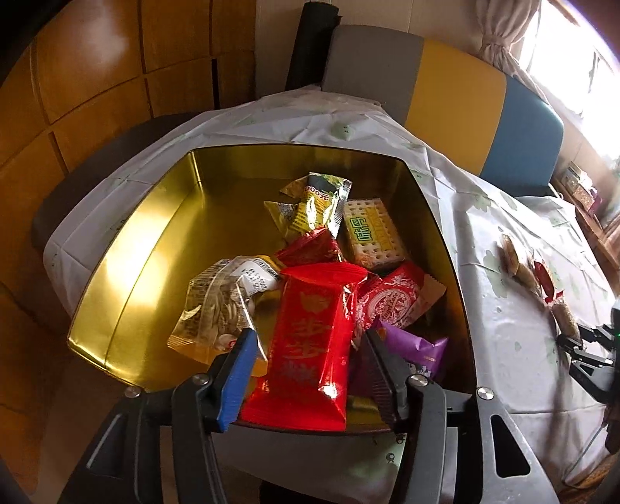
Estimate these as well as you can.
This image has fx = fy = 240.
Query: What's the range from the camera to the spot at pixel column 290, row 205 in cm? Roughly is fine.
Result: 21 centimetres
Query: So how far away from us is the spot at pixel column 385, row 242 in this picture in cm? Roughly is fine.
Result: 21 centimetres
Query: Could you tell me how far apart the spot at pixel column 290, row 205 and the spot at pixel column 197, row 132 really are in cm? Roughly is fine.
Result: 36 centimetres
